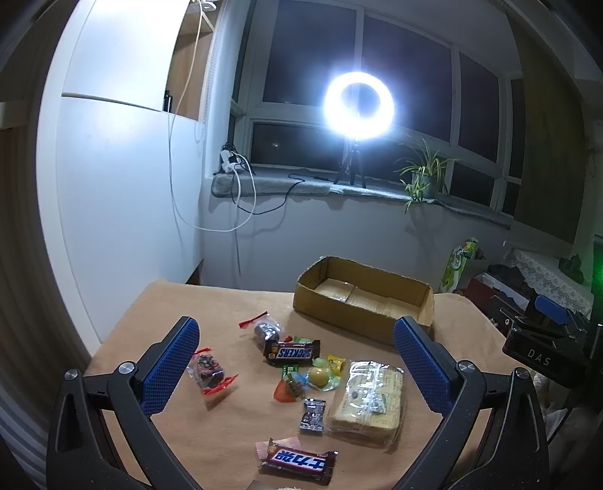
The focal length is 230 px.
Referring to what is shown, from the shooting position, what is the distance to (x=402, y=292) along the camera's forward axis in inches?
18.95

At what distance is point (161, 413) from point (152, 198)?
0.438 metres

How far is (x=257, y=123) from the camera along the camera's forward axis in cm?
137.5

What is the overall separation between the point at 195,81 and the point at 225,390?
2.889 feet

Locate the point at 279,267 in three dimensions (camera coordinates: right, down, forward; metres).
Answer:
(-0.072, 0.065, 0.910)

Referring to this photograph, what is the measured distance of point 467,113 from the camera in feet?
4.293

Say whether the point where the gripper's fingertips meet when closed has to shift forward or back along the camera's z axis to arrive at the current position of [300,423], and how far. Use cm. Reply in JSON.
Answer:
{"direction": "forward", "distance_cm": 9.0}

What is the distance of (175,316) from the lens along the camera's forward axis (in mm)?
372

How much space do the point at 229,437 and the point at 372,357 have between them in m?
0.251

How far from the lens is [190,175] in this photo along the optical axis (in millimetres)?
655

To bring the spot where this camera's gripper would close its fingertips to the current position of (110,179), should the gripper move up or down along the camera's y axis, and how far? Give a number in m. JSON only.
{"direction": "up", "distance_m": 0.156}

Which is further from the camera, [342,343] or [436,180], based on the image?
[436,180]

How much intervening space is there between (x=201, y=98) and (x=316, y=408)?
885mm

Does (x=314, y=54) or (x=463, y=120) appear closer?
(x=314, y=54)

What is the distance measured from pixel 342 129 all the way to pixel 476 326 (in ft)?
2.601

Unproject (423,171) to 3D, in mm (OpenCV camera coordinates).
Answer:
(491, -309, 765)

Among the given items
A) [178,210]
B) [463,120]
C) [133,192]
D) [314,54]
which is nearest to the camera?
[133,192]

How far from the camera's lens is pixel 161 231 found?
510mm

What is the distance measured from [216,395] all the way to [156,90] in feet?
2.160

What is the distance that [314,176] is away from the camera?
4.214ft

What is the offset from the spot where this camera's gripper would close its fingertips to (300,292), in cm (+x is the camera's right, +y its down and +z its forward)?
(0.5, 4.0, 28.4)

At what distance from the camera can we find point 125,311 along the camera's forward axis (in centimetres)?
35.3

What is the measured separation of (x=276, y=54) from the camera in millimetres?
1152

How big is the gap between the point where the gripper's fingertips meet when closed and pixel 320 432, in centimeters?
20.0

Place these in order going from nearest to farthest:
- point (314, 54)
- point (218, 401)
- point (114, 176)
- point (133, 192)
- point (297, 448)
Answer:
1. point (297, 448)
2. point (218, 401)
3. point (114, 176)
4. point (133, 192)
5. point (314, 54)

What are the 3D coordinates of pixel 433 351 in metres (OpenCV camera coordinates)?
(0.054, 0.040, 0.074)
